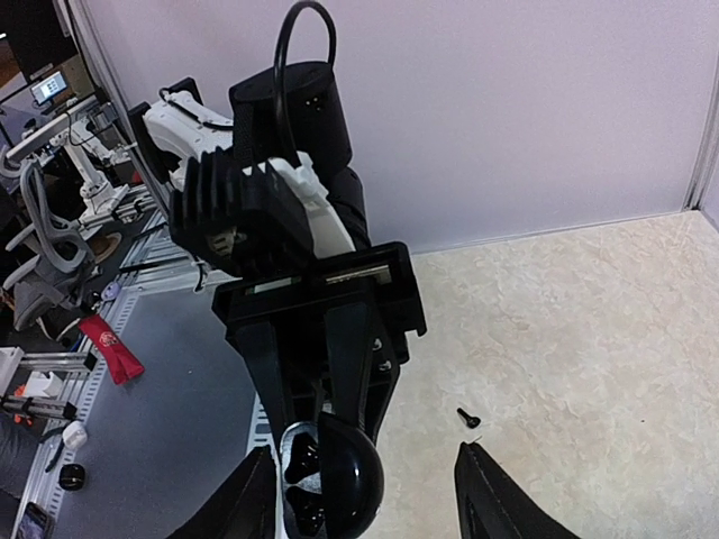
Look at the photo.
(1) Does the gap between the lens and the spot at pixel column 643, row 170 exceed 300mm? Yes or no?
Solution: yes
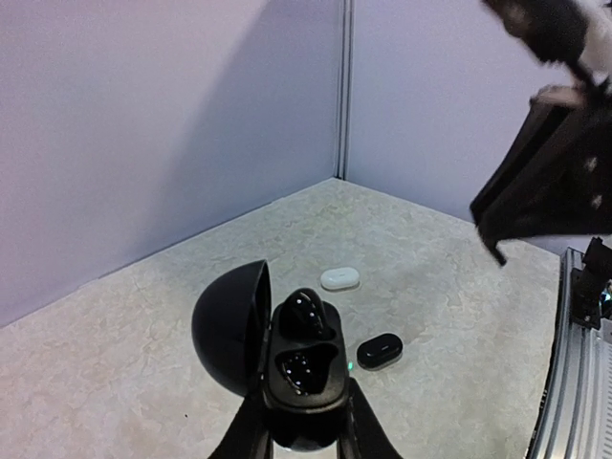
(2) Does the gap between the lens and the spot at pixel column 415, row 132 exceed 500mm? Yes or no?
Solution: yes
